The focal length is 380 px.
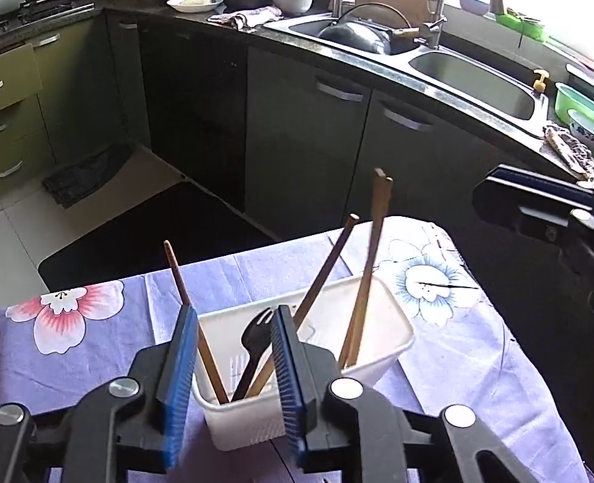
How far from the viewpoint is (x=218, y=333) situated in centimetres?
24.1

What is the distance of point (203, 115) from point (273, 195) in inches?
15.50

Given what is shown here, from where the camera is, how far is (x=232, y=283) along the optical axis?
44.5 cm

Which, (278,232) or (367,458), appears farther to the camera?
(278,232)

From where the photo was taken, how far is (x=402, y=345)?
0.779 ft

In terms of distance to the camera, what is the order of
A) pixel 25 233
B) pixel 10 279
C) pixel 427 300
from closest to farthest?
pixel 427 300 < pixel 10 279 < pixel 25 233

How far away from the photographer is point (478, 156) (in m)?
0.74

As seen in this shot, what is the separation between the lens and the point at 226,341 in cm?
24.8

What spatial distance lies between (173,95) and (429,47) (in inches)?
38.19

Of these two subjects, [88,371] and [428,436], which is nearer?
[428,436]

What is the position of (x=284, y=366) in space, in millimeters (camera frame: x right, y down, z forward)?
(-3, 33, 95)

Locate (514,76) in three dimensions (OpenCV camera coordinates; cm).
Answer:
(73.6, -51.4, 99.6)

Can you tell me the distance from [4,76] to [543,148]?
1.73m

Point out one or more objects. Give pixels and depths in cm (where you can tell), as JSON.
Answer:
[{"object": "sink counter", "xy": [469, 83], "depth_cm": 102.0}, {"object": "dark floor mat", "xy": [151, 236], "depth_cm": 143.2}, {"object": "purple floral tablecloth", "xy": [90, 352], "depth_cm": 35.3}, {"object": "white utensil basket", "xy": [383, 333], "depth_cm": 25.0}, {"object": "black fork", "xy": [258, 333]}]

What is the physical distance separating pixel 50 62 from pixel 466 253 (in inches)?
66.70

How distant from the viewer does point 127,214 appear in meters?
1.50

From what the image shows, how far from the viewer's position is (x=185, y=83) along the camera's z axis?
4.091ft

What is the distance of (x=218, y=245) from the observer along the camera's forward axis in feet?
4.71
